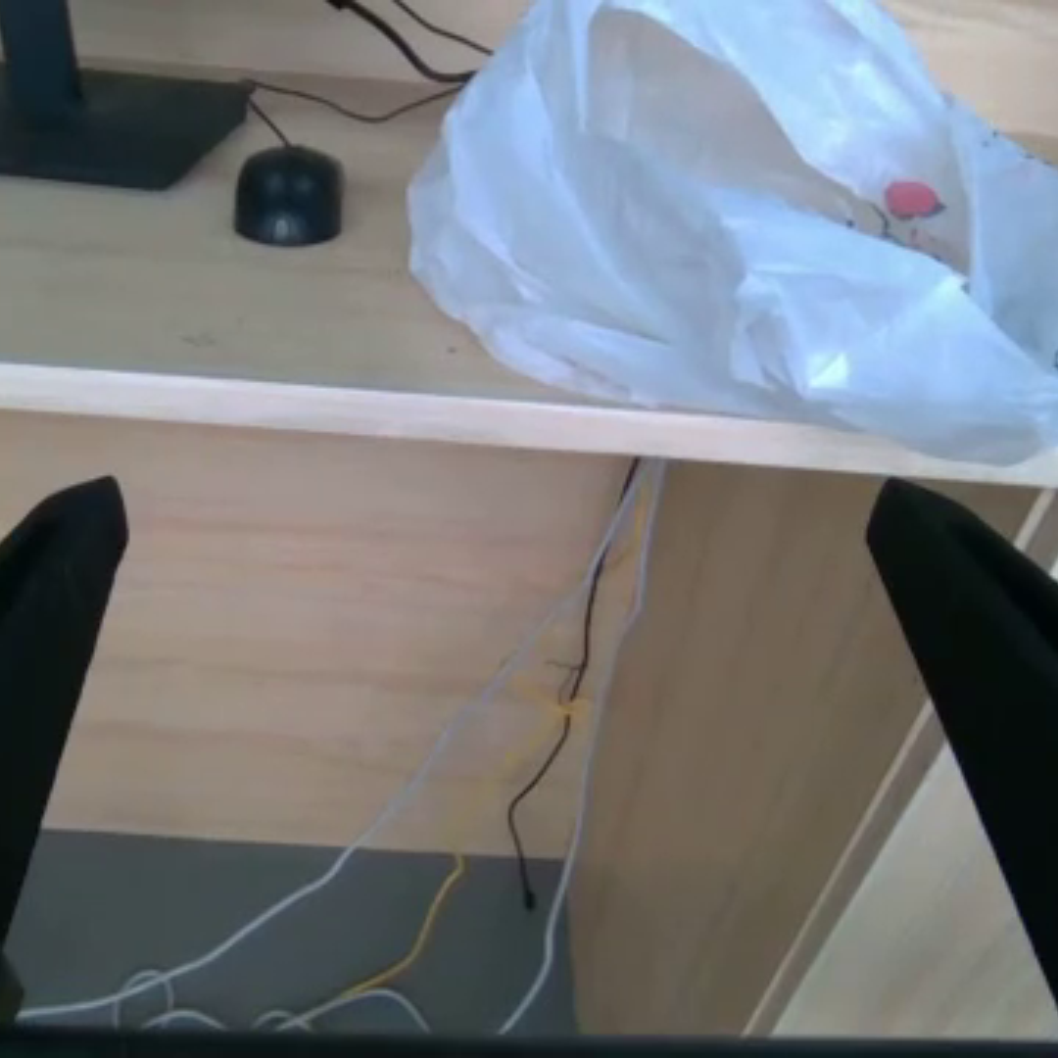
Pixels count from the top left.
Before grasping, the arm should get the mouse into the image centre. Should the camera yaw right or left?
=> left
If the photo were rotated a quarter turn counterclockwise, would the mouse end up nearer the top or bottom?
=> bottom
